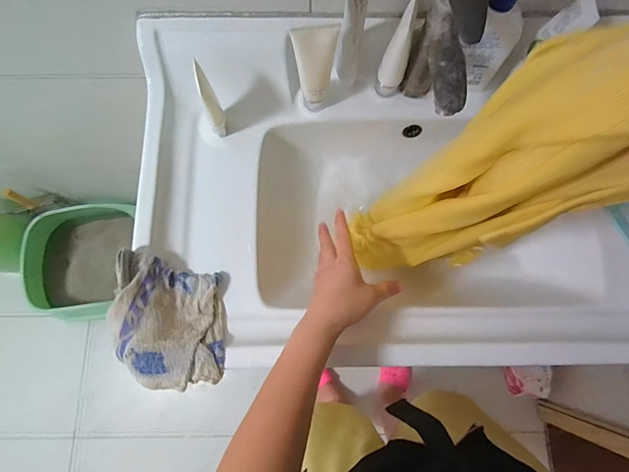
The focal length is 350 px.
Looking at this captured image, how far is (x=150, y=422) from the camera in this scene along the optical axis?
117.4cm

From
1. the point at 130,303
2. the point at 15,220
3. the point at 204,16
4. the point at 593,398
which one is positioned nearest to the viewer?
the point at 130,303

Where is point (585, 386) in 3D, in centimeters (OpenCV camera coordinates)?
(76.5, 42.5, 98.9)

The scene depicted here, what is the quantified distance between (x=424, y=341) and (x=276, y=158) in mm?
345

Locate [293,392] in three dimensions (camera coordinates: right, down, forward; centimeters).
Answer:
(-1.9, 14.3, 32.0)

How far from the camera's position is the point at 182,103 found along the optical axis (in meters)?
0.522

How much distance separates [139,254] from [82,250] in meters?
1.115

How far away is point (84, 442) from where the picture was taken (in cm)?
119.5

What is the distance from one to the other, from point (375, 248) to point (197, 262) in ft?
0.916

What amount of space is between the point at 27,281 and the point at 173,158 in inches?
39.57

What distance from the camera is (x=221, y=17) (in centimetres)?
48.5

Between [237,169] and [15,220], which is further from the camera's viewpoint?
[15,220]

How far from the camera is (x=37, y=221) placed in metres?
1.176

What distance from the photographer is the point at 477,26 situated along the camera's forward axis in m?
0.354

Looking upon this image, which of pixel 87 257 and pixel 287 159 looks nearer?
pixel 287 159

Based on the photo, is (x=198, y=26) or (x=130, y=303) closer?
(x=130, y=303)

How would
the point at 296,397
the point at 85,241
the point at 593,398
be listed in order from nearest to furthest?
the point at 296,397, the point at 593,398, the point at 85,241

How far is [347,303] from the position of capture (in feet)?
1.245

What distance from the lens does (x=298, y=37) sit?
40.8 centimetres

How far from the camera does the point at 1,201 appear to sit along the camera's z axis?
1183mm

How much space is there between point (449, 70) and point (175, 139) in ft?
1.252

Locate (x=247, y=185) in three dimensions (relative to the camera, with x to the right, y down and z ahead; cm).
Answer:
(-10.2, -7.7, 53.0)

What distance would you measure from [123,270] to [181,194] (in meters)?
0.132
